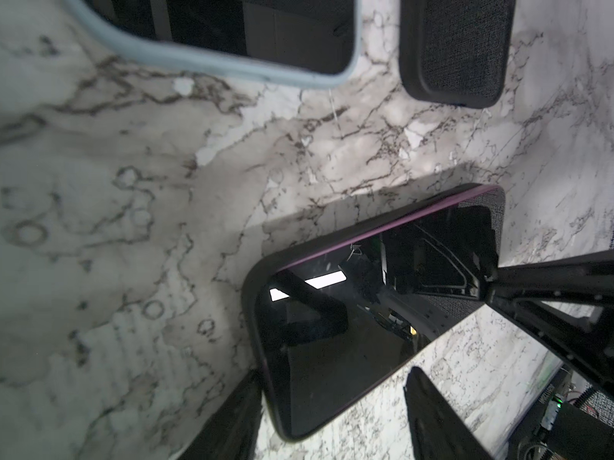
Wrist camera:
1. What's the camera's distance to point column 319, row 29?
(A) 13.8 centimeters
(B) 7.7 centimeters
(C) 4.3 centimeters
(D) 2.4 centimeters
B
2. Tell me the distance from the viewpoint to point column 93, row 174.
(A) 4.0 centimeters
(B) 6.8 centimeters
B
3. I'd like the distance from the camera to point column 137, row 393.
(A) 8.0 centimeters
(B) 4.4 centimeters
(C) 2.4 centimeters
A
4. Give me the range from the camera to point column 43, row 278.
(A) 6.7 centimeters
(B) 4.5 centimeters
A
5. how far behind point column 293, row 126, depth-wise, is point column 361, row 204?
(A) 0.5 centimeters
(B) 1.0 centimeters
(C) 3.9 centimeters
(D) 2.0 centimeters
D
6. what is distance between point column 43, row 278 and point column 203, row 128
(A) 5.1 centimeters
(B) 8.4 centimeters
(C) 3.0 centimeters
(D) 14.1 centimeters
A
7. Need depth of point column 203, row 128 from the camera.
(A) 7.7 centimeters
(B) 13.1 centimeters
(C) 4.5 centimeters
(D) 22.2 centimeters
A
